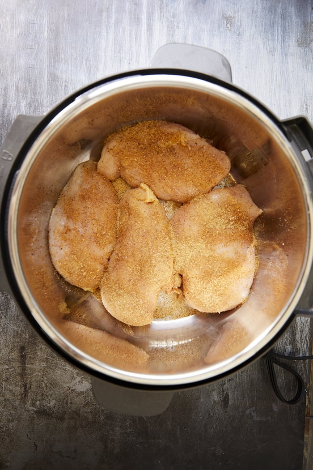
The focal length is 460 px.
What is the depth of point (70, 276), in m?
0.485
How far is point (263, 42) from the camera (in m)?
0.538
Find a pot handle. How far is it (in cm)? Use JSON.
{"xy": [130, 398], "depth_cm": 44.2}
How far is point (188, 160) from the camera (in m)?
0.481
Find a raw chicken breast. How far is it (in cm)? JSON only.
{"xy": [138, 259], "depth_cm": 48.2}
